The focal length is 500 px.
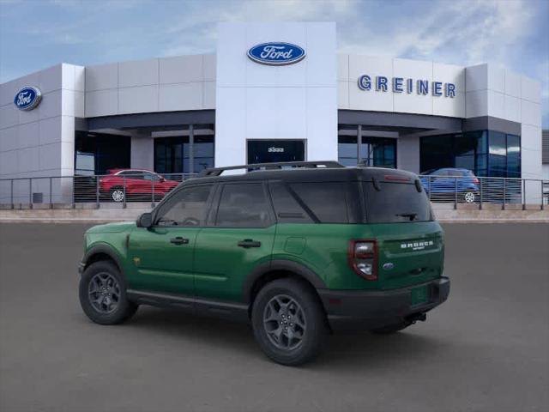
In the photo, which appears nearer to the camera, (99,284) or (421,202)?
(421,202)

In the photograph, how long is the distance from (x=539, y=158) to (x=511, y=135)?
3.81 meters

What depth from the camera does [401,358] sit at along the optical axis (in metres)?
5.07

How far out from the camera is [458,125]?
3019 centimetres

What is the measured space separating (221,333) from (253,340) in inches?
19.1

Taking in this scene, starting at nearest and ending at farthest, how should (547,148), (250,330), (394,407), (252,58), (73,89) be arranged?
(394,407) < (250,330) < (252,58) < (73,89) < (547,148)

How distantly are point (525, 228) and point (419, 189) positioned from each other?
55.6 ft

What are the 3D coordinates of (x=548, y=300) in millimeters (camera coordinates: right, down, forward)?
(4312, 1491, 7938)

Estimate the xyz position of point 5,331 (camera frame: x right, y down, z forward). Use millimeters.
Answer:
(-3229, 1509, 6059)

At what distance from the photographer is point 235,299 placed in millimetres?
5160

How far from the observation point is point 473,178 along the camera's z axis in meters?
23.6

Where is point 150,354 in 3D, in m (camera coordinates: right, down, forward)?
(-1.26, 1.51, 5.15)

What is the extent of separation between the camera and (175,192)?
5980 millimetres

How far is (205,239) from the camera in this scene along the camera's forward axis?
17.8 feet

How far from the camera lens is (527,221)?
76.6 feet

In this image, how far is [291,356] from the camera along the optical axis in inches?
185

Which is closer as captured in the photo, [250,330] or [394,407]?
[394,407]

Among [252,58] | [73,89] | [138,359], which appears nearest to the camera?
[138,359]

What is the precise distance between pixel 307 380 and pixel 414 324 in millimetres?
2531

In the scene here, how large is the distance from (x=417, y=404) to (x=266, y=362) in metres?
1.55

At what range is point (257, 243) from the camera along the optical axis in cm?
500

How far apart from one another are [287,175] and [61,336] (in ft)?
10.6

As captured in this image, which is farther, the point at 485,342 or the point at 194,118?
the point at 194,118
